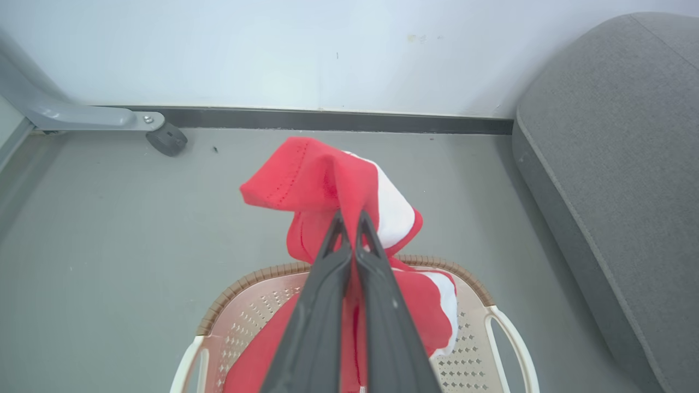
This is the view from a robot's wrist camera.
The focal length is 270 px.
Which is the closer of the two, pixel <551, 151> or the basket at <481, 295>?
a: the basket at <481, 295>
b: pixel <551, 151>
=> a
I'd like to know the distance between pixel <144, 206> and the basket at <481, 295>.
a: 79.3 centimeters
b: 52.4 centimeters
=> b
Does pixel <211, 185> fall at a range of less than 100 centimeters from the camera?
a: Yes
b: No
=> a
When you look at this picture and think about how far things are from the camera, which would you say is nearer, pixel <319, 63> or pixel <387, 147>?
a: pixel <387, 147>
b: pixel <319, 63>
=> b
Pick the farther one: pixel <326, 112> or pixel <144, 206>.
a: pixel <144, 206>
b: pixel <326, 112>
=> b
